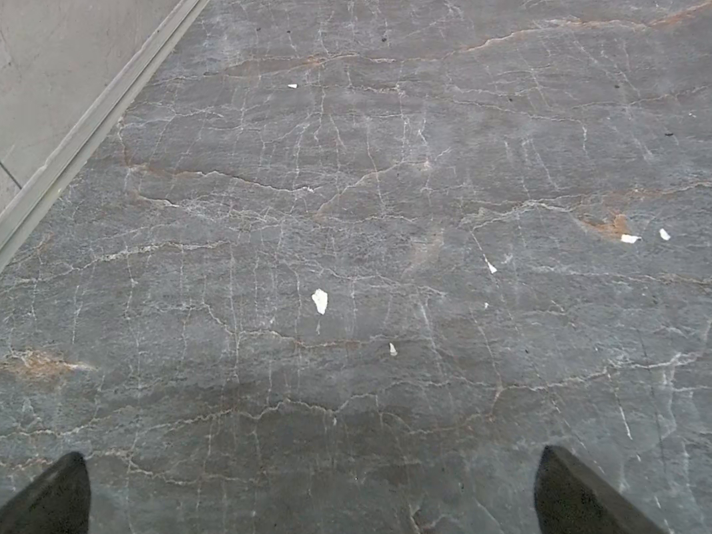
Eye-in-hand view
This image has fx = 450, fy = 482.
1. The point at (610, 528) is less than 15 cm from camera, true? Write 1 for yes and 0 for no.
1
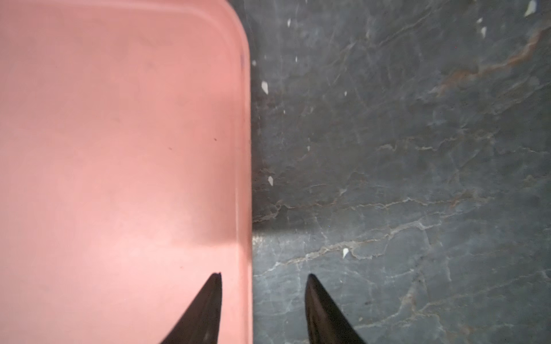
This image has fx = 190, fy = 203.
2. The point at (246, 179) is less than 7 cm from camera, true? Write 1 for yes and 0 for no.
0
